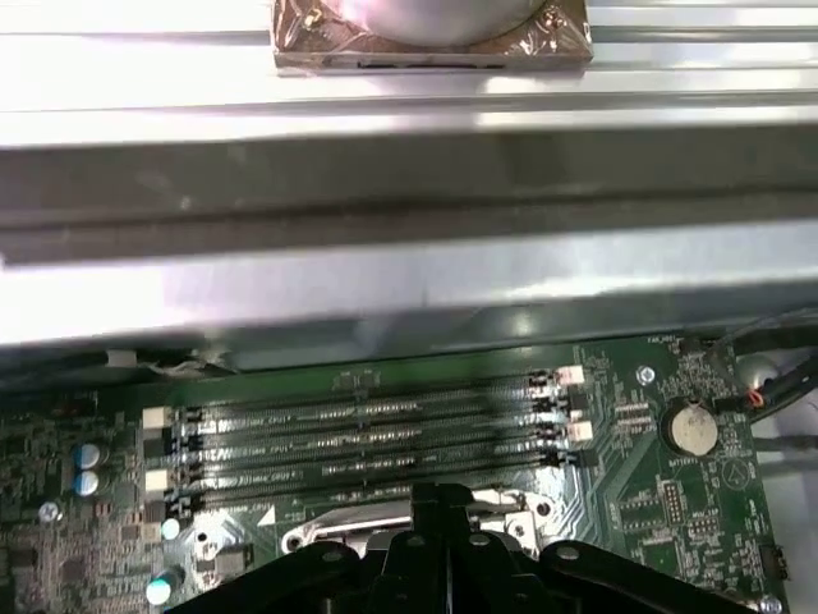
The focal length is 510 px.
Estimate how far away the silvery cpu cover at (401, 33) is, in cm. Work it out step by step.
True size ≈ 15.6 cm
Endpoints: (272, 33), (589, 33)
Size in pixels = 589 - 272 = 317 px
Distance = focal length * true size / size in pixels = 510 * 15.6 / 317 = 25.1 cm
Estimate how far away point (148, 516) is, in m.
0.162
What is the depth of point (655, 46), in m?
0.266
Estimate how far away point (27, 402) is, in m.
0.181
